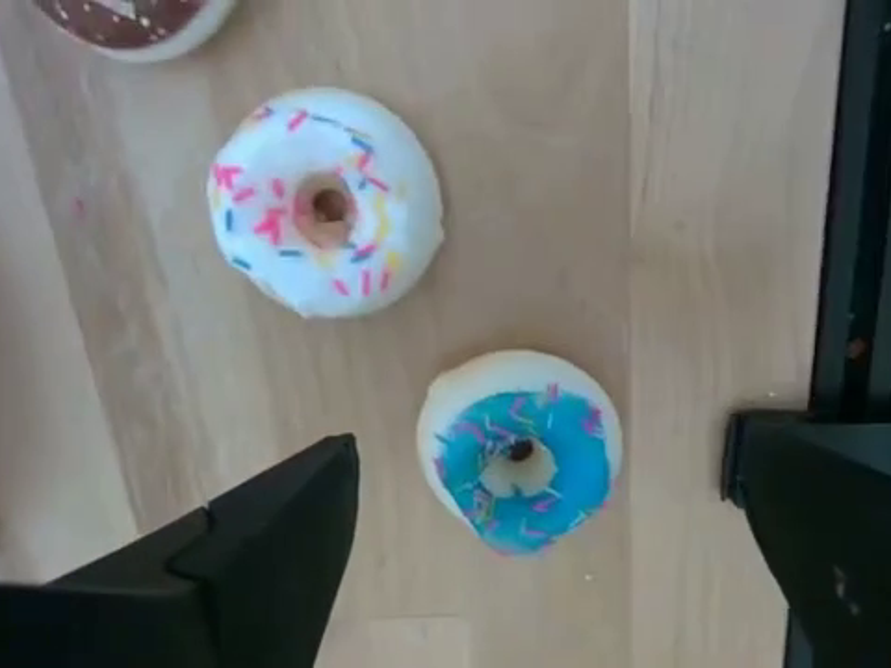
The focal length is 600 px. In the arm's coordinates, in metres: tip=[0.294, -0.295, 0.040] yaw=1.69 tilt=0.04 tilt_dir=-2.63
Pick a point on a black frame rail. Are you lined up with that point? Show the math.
Black frame rail: pixel (873, 221)
Spot straight below the gripper: (537, 397)
Offset right in the image ≈ 0.078 m
Offset up in the image ≈ 0.035 m
Image right, in the arm's axes = (cos(yaw), sin(yaw)) = (cos(1.69), sin(1.69)) = (-0.119, 0.993)
Image up, in the arm's axes = (-sin(yaw), cos(yaw)) = (-0.993, -0.119)
Move = offset right * image right + offset up * image up = 0.078 * (-0.119, 0.993) + 0.035 * (-0.993, -0.119) = (-0.044, 0.073) m
Goal = tip + move = (0.294, -0.295) + (-0.044, 0.073) = (0.250, -0.222) m
Distance to move = sqrt((-0.044)^2 + 0.073^2) = 0.085 m
Lined up (within 0.02 m)? 0.085 >= 0.02, so no
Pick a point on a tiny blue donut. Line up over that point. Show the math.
Tiny blue donut: pixel (522, 451)
Spot straight below the gripper: (537, 397)
Offset right in the image ≈ -0.002 m
Offset up in the image ≈ -0.020 m
Image right, in the arm's axes = (cos(yaw), sin(yaw)) = (cos(1.69), sin(1.69)) = (-0.119, 0.993)
Image up, in the arm's axes = (-sin(yaw), cos(yaw)) = (-0.993, -0.119)
Move = offset right * image right + offset up * image up = -0.002 * (-0.119, 0.993) + (-0.020) * (-0.993, -0.119) = (0.020, 0.000) m
Goal = tip + move = (0.294, -0.295) + (0.020, 0.000) = (0.314, -0.295) m
Distance to move = sqrt(0.020^2 + 0.000^2) = 0.02000 m
Already lined up (within 0.02 m)? 0.02000 >= 0.02, so no
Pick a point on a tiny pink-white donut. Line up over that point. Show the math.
Tiny pink-white donut: pixel (327, 201)
Spot straight below the gripper: (537, 397)
Offset right in the image ≈ -0.045 m
Offset up in the image ≈ 0.041 m
Image right, in the arm's axes = (cos(yaw), sin(yaw)) = (cos(1.69), sin(1.69)) = (-0.119, 0.993)
Image up, in the arm's axes = (-sin(yaw), cos(yaw)) = (-0.993, -0.119)
Move = offset right * image right + offset up * image up = -0.045 * (-0.119, 0.993) + 0.041 * (-0.993, -0.119) = (-0.035, -0.050) m
Goal = tip + move = (0.294, -0.295) + (-0.035, -0.050) = (0.259, -0.345) m
Distance to move = sqrt((-0.035)^2 + (-0.050)^2) = 0.061 m
Already lined up (within 0.02 m)? 0.061 >= 0.02, so no
